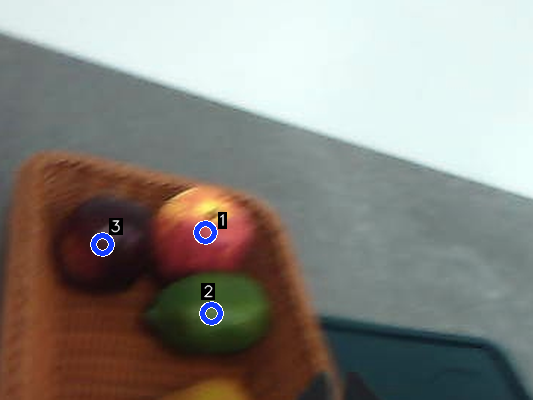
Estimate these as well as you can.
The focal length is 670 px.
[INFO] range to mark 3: 43.3 cm.
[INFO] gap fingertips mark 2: 32.2 cm.
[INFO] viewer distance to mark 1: 46.5 cm.
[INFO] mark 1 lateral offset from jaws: Left: 9.4 cm.
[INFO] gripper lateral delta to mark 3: Left: 15.3 cm.
